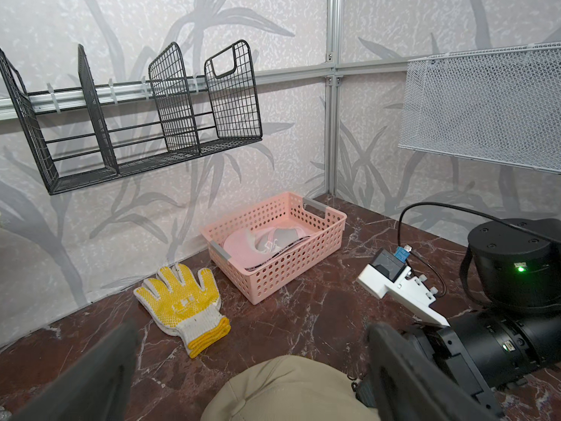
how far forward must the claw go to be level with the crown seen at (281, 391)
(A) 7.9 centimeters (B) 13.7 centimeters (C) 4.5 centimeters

A

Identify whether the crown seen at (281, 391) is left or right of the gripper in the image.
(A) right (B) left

A

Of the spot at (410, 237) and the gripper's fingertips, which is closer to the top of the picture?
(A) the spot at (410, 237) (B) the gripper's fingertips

A

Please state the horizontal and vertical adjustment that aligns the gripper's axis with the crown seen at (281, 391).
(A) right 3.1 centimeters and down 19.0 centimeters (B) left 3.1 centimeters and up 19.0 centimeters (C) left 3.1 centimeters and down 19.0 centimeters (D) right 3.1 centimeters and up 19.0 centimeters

A

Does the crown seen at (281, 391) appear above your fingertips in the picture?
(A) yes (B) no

B

